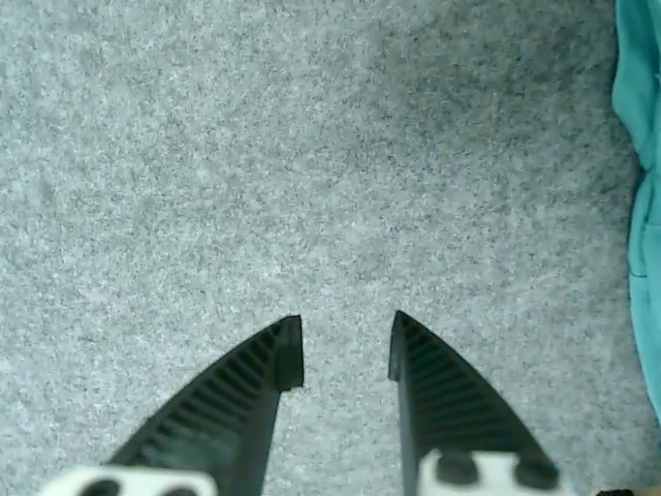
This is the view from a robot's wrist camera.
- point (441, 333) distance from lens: 22.7 centimeters
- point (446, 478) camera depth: 7.4 centimeters
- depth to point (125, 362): 25.5 centimeters
